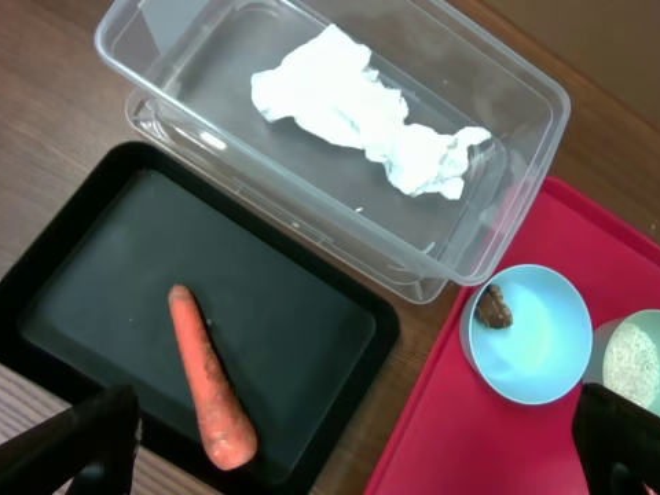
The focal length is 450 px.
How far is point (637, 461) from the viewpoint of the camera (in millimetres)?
71

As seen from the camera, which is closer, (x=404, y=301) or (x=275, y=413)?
(x=275, y=413)

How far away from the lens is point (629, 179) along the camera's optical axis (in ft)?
1.543

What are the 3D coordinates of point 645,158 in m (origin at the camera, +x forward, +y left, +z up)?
(0.478, -0.358, 0.101)

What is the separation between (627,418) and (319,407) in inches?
13.12

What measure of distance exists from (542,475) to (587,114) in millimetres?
379

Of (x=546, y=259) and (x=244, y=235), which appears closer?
(x=244, y=235)

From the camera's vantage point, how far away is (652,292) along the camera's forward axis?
451 mm

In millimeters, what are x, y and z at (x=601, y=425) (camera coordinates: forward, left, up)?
(82, -52, -34)

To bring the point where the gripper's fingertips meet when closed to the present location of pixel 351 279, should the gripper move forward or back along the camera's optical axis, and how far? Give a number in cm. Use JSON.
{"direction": "forward", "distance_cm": 27.6}

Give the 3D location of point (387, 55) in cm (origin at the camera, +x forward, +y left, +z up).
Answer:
(43.3, -5.6, 18.8)

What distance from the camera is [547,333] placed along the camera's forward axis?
41.8 centimetres

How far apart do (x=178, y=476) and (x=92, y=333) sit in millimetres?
132

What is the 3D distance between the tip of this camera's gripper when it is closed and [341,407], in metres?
0.296

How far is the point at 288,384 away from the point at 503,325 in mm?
199

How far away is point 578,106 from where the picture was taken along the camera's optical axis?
0.473 m

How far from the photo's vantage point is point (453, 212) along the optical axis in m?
0.421

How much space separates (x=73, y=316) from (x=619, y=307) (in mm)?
511

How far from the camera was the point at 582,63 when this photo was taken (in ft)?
1.538

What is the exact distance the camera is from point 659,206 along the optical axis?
47.1 cm

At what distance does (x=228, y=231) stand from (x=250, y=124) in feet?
0.332

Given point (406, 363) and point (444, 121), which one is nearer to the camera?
point (406, 363)

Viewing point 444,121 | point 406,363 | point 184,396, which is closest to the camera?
point 184,396

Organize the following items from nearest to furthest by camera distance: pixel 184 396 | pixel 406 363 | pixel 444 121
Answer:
pixel 184 396 < pixel 406 363 < pixel 444 121

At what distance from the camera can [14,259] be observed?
36.6 centimetres

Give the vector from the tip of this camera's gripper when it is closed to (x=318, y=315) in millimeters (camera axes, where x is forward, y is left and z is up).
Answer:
(300, 16, -26)

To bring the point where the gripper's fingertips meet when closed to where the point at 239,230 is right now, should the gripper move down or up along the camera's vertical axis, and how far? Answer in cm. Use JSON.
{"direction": "up", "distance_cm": 4.9}
